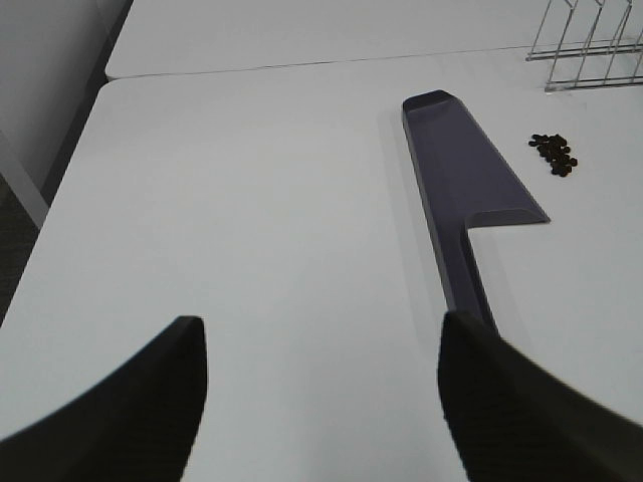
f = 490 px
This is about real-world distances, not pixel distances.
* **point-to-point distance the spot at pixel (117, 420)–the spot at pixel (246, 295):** 34.2 cm
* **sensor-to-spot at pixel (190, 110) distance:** 59.0 cm
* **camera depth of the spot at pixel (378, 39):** 68.1 cm
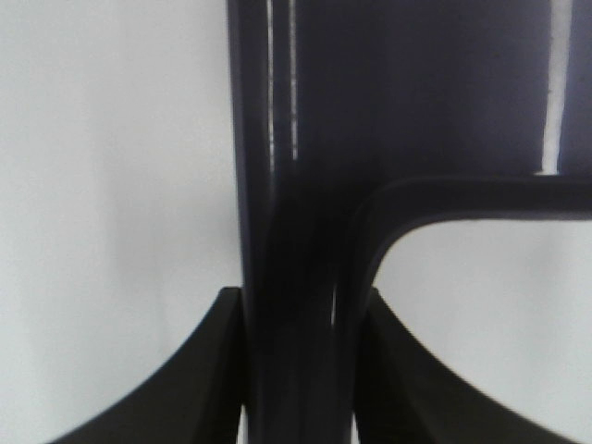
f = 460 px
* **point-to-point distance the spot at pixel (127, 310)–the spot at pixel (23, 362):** 4.6 cm
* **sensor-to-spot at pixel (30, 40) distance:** 15.0 cm
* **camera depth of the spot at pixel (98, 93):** 15.5 cm
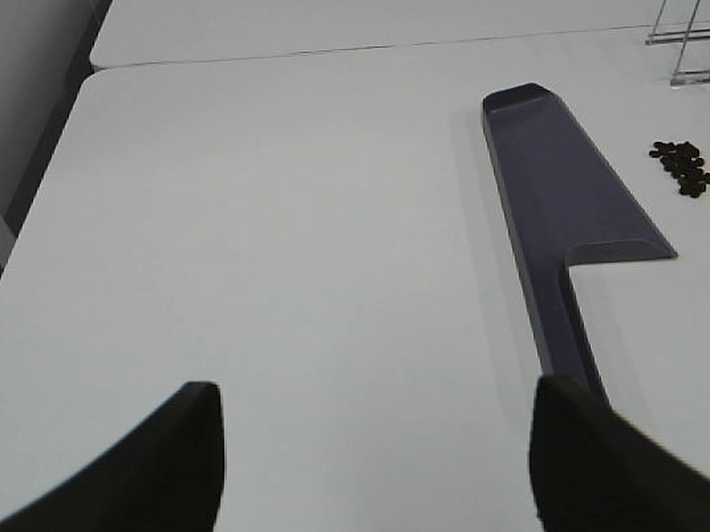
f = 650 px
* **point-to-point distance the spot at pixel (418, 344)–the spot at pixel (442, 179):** 15.6 cm
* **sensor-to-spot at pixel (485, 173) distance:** 51.4 cm
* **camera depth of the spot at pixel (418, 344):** 41.4 cm
